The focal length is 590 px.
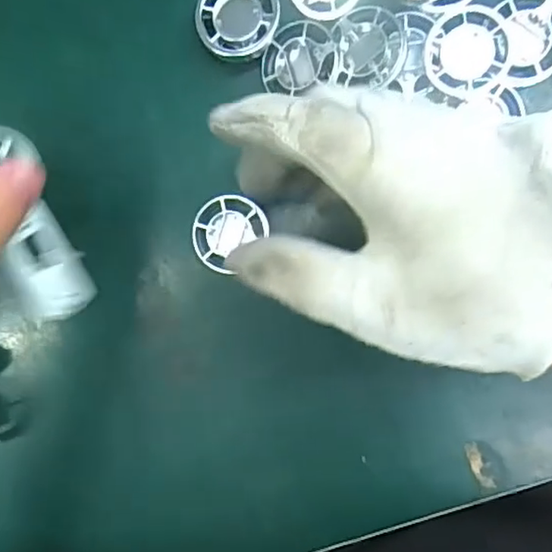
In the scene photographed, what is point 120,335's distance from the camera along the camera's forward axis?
0.336 metres

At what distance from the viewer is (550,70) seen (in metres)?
0.296

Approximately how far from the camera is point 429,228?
190mm

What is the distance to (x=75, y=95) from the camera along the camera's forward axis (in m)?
0.326

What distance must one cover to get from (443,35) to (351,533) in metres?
0.254

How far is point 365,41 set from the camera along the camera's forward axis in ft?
0.977

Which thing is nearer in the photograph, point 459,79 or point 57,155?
point 459,79

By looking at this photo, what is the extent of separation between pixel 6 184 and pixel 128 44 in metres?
0.124

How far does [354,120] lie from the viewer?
0.197 meters

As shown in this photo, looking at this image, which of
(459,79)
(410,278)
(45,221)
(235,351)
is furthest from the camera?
(235,351)

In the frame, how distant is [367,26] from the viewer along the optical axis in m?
0.297

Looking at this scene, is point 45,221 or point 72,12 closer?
point 45,221

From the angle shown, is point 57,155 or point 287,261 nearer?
point 287,261

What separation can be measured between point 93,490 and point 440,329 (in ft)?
0.812

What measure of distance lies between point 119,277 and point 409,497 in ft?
0.655

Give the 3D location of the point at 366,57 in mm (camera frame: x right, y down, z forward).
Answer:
(42, -102, 296)

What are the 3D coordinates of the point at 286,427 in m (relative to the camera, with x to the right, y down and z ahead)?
(0.006, 0.083, 0.318)

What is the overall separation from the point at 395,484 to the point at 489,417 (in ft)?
0.198

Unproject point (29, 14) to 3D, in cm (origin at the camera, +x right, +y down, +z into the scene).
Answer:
(-13.2, -13.9, 32.5)

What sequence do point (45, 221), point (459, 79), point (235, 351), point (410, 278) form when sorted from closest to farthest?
point (410, 278), point (45, 221), point (459, 79), point (235, 351)

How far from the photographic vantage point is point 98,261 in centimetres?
33.3

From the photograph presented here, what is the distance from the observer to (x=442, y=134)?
0.668ft

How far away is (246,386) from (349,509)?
8.7 cm
